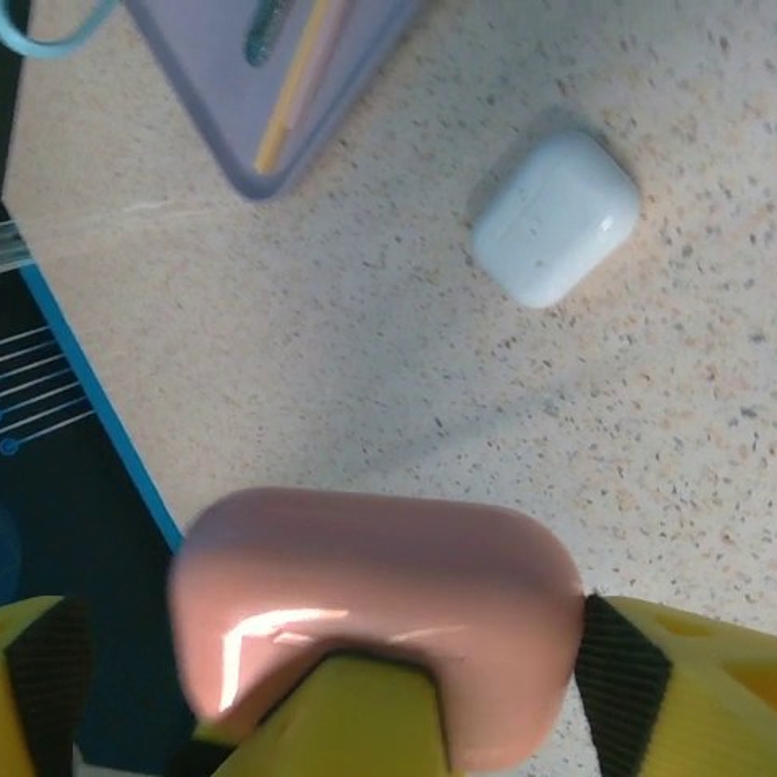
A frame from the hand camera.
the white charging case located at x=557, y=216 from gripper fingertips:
17.2 cm
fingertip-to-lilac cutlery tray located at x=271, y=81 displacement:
Left by 2.7 cm, up by 7.3 cm and forward by 27.6 cm
